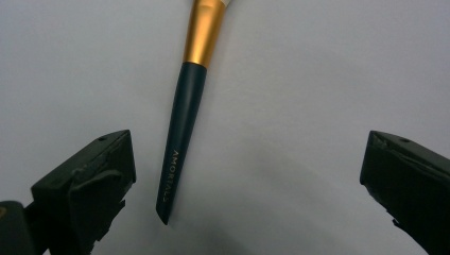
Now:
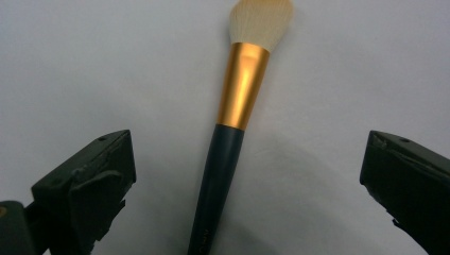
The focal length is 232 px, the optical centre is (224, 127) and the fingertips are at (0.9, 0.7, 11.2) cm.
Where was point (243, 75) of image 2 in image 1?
[202, 21]
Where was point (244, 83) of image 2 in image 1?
[204, 27]
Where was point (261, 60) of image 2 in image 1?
[218, 10]
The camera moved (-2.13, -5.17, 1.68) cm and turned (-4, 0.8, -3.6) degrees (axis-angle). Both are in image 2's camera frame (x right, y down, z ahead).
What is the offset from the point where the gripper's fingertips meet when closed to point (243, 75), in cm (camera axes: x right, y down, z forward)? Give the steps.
Match in image 1: (202, 21)
Lens distortion: small
With the camera's turn undone = (202, 21) rotated by (4, -0.8, 3.6) degrees = (205, -1)
Disparity in y = -1 - 75 = -76 px
Pixels from centre = -1 - 127 = -128 px
Depth = (focal length * move down - pixels from centre * move ahead) / disparity = (232 * (-5.17) - (-128) * 1.68) / (-76) = (-1199.44 - (-215.04)) / (-76) = -984.4 / (-76) = 13.0 cm
Right of the camera = (x - centre x) * depth / focal length = (243 - 224) * 13.0 / 232 = 1.1 cm
Down from the camera = (y - centre y) * depth / focal length = (75 - 127) * 13.0 / 232 = -2.9 cm
Offset = (right, down, depth) - fingertips = (1.1, -2.9, 13.0) - (0.9, 0.7, 11.2) = (0.2, -3.6, 1.8) cm
Would closing now pinch that exact spot? no
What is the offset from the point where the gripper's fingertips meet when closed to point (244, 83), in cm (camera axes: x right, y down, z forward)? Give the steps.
Match in image 1: (204, 27)
Lens distortion: small
With the camera's turn undone = (204, 27) rotated by (4, -0.8, 3.6) degrees = (207, 6)
Disparity in y = 6 - 83 = -77 px
Pixels from centre = 6 - 127 = -121 px
Depth = (focal length * move down - pixels from centre * move ahead) / disparity = (232 * (-5.17) - (-121) * 1.68) / (-77) = (-1199.44 - (-203.28)) / (-77) = -996.16 / (-77) = 12.9 cm
Right of the camera = (x - centre x) * depth / focal length = (244 - 224) * 12.9 / 232 = 1.1 cm
Down from the camera = (y - centre y) * depth / focal length = (83 - 127) * 12.9 / 232 = -2.4 cm
Offset = (right, down, depth) - fingertips = (1.1, -2.4, 12.9) - (0.9, 0.7, 11.2) = (0.2, -3.1, 1.7) cm
Would closing now pinch that exact spot? no
